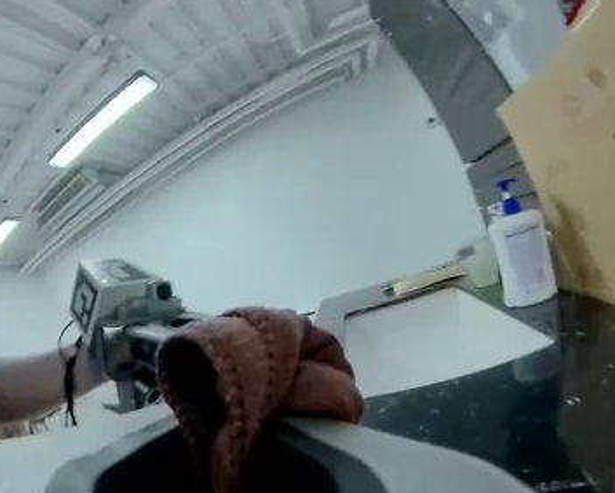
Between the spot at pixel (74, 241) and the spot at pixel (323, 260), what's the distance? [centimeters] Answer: Best guess: 371 cm.
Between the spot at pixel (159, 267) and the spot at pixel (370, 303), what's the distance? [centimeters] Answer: Best guess: 291 cm.
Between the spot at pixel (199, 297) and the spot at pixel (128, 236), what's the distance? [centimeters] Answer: Best guess: 136 cm.
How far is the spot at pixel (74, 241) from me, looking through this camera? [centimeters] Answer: About 302 cm from the camera.
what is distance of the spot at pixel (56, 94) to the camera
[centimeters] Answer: 121 cm from the camera.
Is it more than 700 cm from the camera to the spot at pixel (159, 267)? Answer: No.
